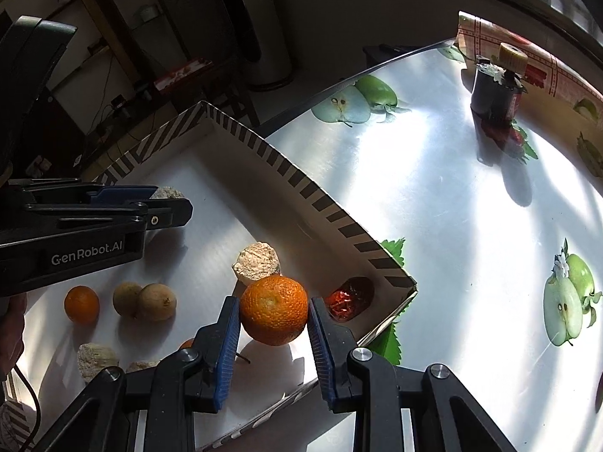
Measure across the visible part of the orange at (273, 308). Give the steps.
Actual size ≈ 3.3 cm
Edges: (273, 275), (273, 345)
Apparent size = 345 - 275 = 70 px
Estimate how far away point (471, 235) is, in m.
0.144
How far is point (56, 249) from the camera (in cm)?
6.8
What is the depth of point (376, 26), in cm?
96.5
